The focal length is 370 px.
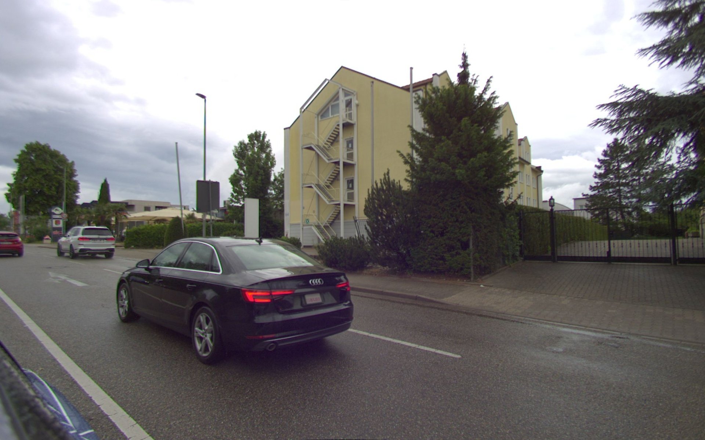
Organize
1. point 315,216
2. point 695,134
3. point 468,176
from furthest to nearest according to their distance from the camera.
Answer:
point 315,216 > point 695,134 > point 468,176

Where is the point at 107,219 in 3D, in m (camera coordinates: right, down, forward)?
(-21.90, 0.06, 33.53)

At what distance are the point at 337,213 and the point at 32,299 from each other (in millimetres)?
23152

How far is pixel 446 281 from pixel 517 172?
11.9ft

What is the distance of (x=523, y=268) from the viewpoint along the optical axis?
12646mm

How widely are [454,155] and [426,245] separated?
8.69 feet

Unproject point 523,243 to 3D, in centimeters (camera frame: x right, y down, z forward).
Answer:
(658, 89, 1370)

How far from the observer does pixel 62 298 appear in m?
8.31

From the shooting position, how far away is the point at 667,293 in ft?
27.0

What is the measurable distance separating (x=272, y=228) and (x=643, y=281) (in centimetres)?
3340

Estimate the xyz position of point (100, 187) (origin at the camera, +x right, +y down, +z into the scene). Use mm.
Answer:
(-25552, -3164, 37970)

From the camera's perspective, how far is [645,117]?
1120cm

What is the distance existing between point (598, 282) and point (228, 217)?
118 ft

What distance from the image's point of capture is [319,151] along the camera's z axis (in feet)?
95.3

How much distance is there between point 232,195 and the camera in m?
37.4

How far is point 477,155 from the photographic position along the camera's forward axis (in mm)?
10203

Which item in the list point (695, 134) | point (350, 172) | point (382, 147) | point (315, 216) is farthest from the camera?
point (315, 216)

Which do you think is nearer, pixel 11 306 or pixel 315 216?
pixel 11 306

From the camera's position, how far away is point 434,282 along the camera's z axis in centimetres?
1050

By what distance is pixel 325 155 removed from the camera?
1164 inches

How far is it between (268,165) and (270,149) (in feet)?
5.39

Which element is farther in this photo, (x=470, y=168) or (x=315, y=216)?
(x=315, y=216)

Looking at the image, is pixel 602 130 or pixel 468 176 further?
pixel 602 130
